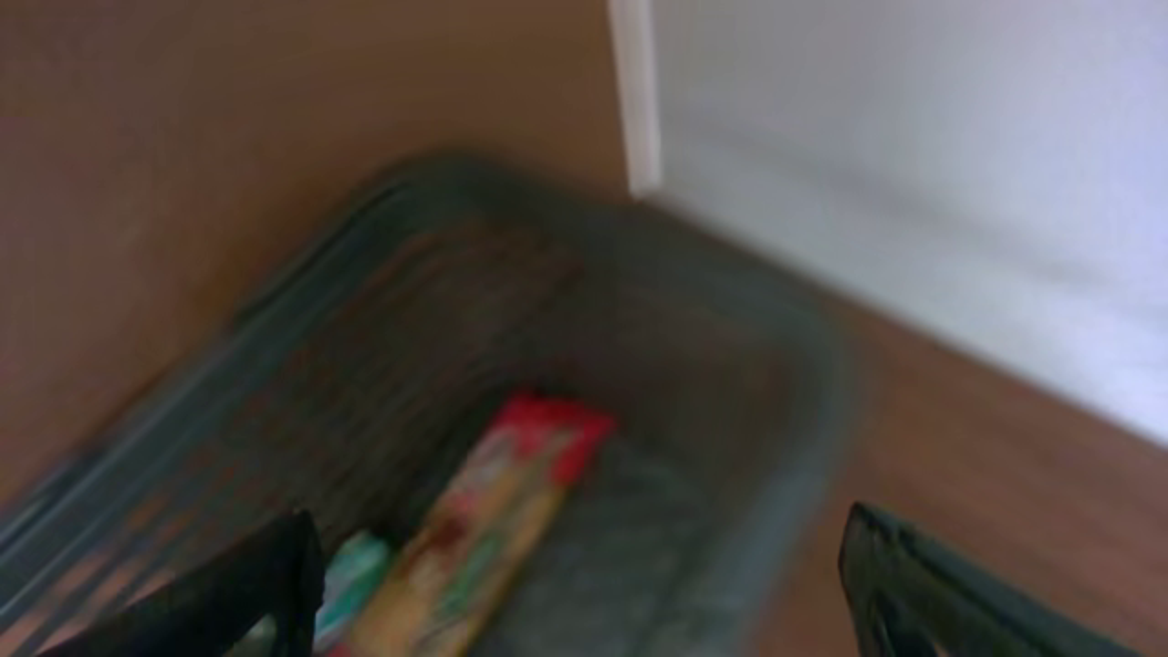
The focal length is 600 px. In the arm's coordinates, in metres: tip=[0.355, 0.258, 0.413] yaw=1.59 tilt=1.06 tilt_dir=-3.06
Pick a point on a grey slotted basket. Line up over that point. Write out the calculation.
Grey slotted basket: at (484, 289)
Spot straight below the gripper: below the picture
Offset right in the picture ~ -0.102 m
Offset up in the picture ~ 0.249 m
Picture right, in the arm's axes = (cos(yaw), sin(yaw)) = (cos(1.59), sin(1.59)) = (-0.019, 1.000)
Picture up, in the arm's axes = (-sin(yaw), cos(yaw)) = (-1.000, -0.019)
Move = offset right * picture right + offset up * picture up = -0.102 * (-0.019, 1.000) + 0.249 * (-1.000, -0.019) = (-0.247, -0.107) m
New position = tip + move = (0.355, 0.258) + (-0.247, -0.107) = (0.108, 0.151) m
Length of the move = sqrt((-0.247)**2 + (-0.107)**2) = 0.269 m
Lined up to begin with (within 0.02 m)? 0.269 >= 0.02, so no
